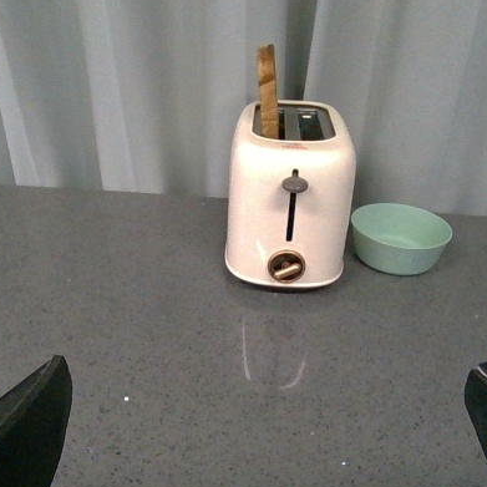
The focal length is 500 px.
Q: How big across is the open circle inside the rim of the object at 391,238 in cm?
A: 12.2cm
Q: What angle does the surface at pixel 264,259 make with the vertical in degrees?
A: 3°
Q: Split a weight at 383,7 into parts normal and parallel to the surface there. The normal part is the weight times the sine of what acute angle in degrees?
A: 5°
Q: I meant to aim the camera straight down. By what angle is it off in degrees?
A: 62°
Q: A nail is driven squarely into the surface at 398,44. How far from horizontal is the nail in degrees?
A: 4°
